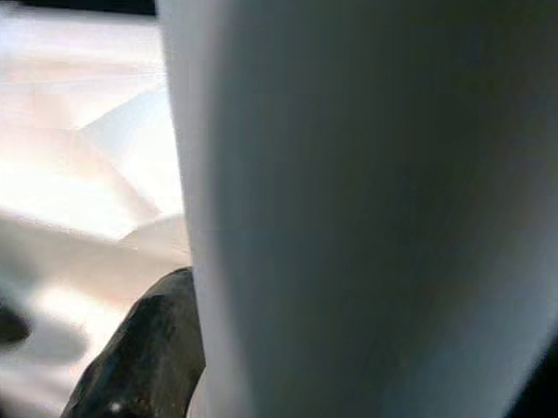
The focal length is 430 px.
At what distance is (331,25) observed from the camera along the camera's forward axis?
0.200ft

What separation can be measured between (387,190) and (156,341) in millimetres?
41

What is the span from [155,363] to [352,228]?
3.5 cm

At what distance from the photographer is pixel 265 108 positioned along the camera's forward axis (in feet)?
0.272

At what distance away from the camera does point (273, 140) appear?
79 millimetres

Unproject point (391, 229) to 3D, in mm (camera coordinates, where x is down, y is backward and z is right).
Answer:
(3, -64, 17)

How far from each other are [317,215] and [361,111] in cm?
1.6

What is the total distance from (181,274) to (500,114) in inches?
2.34

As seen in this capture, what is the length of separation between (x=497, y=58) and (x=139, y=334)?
0.062 meters

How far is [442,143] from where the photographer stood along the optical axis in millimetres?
59

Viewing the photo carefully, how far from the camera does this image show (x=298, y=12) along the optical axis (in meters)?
0.066

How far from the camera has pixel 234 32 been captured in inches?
3.63

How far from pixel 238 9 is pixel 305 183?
0.156 feet

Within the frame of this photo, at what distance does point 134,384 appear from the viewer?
0.060 m

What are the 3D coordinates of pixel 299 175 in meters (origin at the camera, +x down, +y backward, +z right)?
(-0.005, -0.065, 0.003)

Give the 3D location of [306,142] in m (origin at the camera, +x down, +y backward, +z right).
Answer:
(-0.010, -0.065, 0.004)

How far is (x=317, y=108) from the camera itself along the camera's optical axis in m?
0.064

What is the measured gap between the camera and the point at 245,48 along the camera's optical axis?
0.088 meters
